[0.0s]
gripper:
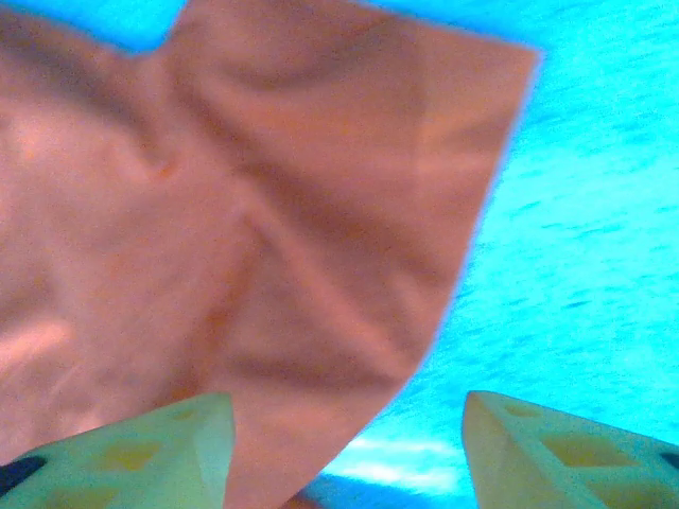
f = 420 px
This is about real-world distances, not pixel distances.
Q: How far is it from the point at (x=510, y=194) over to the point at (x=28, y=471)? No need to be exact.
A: Just about 7 in.
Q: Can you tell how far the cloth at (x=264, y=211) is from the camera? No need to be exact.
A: Roughly 7 in.
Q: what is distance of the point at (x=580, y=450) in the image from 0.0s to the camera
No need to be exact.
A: 3 in from the camera.
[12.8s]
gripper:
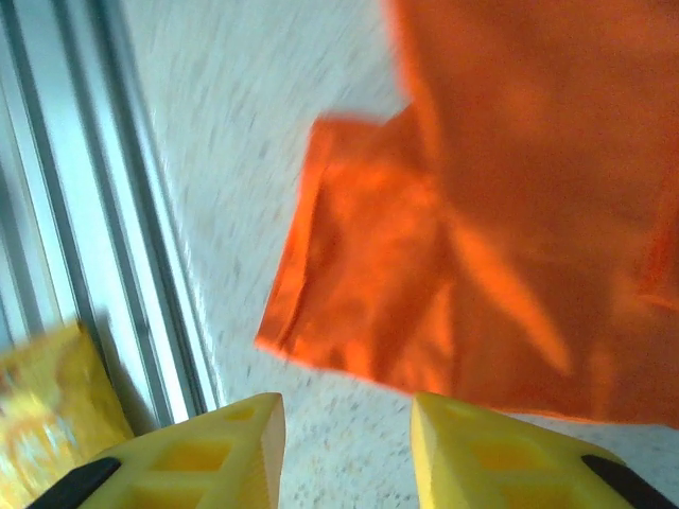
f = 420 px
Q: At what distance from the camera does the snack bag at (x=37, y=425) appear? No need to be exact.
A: The depth is 8 in.
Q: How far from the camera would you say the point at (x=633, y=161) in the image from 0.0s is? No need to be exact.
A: I'd say 6 in.
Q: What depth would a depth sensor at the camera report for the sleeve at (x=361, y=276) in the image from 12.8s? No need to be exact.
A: I'd say 10 in.
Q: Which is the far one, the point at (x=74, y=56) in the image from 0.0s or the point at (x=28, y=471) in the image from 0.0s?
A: That would be the point at (x=74, y=56) in the image from 0.0s.
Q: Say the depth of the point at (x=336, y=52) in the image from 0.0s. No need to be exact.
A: 7 in from the camera.
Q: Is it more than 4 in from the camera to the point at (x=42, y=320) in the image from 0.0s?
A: Yes.
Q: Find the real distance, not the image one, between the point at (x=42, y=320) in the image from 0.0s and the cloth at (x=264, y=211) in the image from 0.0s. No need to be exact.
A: Roughly 5 in in a straight line.
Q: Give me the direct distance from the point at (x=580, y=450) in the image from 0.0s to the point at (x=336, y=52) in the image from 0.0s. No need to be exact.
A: Roughly 7 in.
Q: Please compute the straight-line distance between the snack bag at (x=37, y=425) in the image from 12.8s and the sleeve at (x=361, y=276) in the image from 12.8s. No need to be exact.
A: Roughly 7 in in a straight line.
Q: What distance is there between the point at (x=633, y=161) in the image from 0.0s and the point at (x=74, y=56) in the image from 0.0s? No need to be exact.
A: ~10 in
